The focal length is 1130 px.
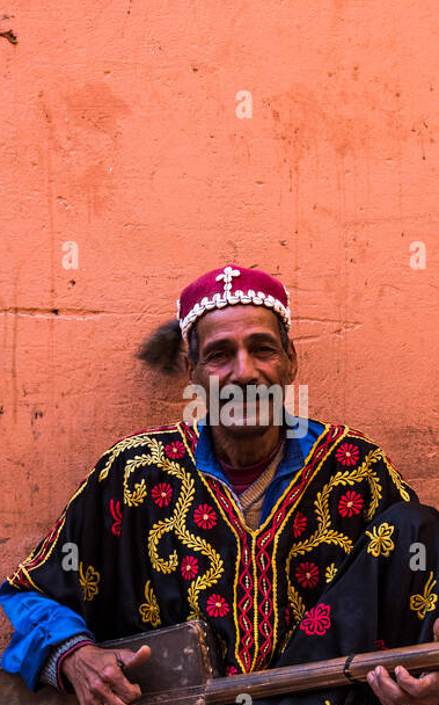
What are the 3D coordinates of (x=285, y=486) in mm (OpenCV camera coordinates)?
(184, 373, 3130)

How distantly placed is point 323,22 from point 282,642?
192 centimetres

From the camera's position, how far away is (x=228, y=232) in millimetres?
3617

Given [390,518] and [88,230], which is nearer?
[390,518]

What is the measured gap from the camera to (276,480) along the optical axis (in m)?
3.14

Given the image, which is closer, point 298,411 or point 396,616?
point 396,616

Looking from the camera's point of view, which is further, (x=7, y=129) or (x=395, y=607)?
(x=7, y=129)

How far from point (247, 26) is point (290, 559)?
168 cm

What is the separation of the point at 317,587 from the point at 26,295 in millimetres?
1320

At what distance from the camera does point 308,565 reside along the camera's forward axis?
10.1ft

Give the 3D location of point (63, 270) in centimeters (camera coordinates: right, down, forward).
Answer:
(-49, -25, 361)

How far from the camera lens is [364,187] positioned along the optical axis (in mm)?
3608

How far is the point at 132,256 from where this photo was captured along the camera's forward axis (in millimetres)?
3611

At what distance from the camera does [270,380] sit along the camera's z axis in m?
3.05

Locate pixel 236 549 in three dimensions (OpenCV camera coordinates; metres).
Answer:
(0.05, 0.54, 3.07)

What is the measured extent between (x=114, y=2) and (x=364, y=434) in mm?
1553

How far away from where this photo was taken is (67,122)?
3.64 meters

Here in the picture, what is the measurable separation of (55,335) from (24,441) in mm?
346

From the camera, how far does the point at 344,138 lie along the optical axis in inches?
142

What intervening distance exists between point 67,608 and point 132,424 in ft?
2.32

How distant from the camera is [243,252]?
3.61m
